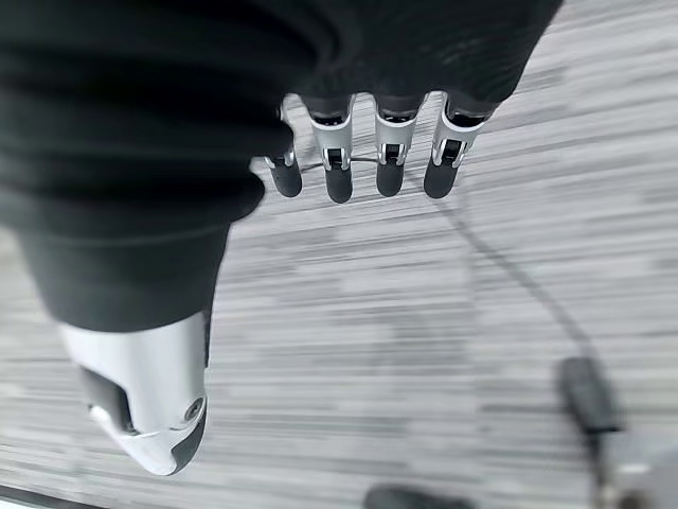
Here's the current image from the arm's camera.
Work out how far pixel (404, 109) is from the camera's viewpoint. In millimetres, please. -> ~103 millimetres
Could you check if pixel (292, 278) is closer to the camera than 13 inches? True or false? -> False
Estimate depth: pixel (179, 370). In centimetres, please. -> ~8.0 centimetres
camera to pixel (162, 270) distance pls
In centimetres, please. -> ~6.0 centimetres
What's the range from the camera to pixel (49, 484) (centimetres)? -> ~84.5 centimetres
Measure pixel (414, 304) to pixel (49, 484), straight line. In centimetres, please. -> ~101.3 centimetres
